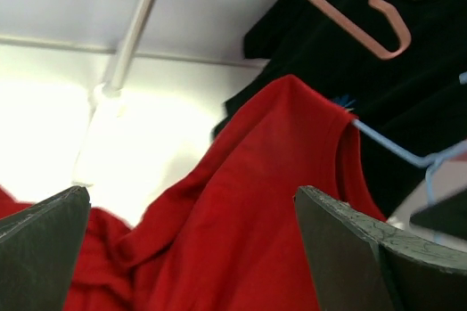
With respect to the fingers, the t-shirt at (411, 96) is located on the right.
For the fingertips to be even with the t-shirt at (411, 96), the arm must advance 26.5 centimetres.
